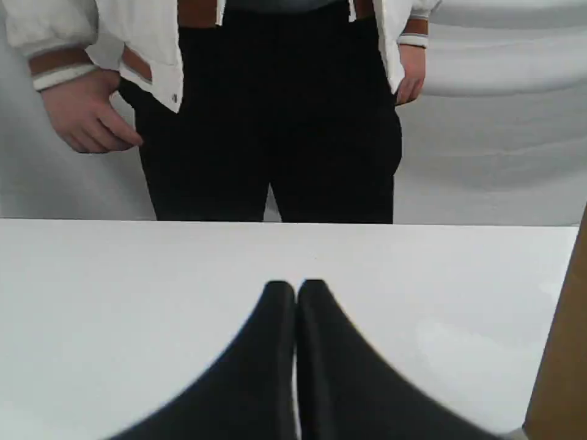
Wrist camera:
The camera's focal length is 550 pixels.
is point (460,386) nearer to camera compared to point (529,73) Yes
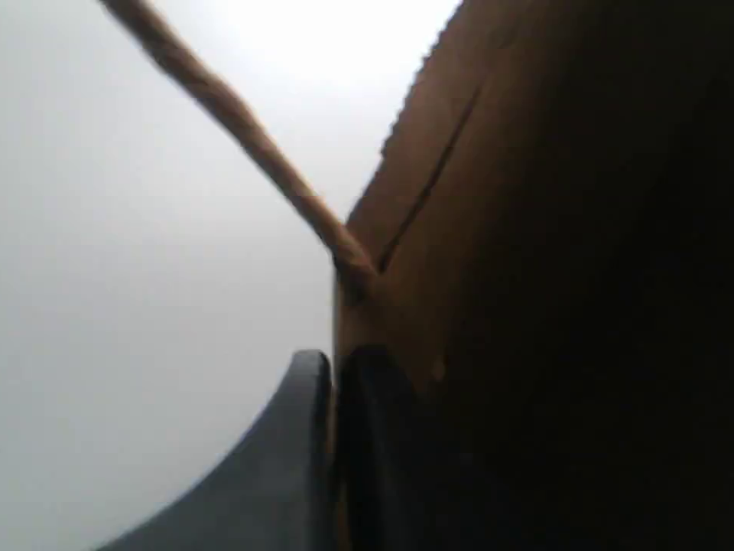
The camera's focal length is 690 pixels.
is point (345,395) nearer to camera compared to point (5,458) Yes
